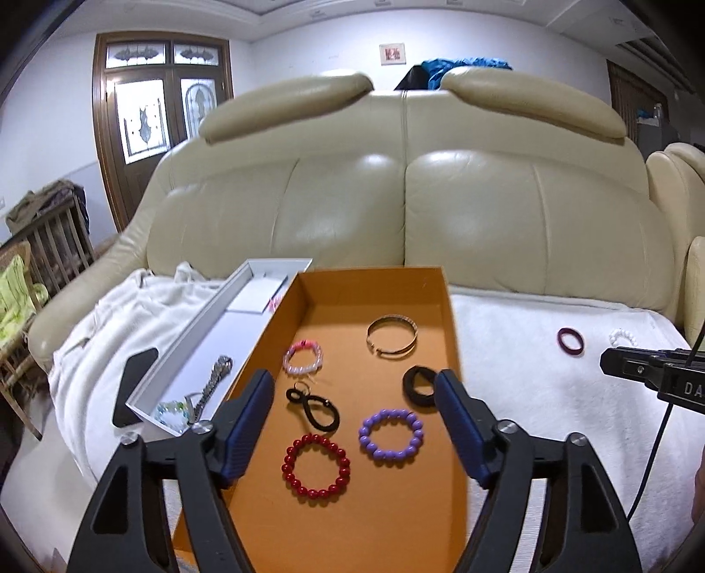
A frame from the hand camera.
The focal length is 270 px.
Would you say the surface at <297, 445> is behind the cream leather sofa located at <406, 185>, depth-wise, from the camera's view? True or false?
false
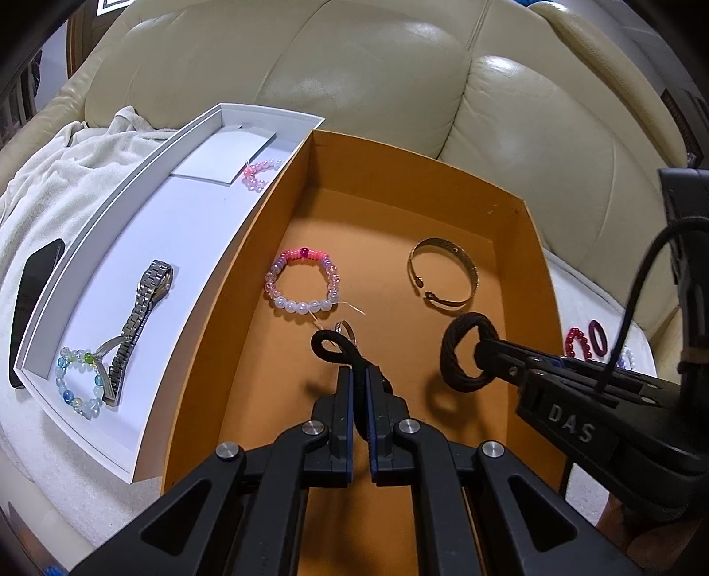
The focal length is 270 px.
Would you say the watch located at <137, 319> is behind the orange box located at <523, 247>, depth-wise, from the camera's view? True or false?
false
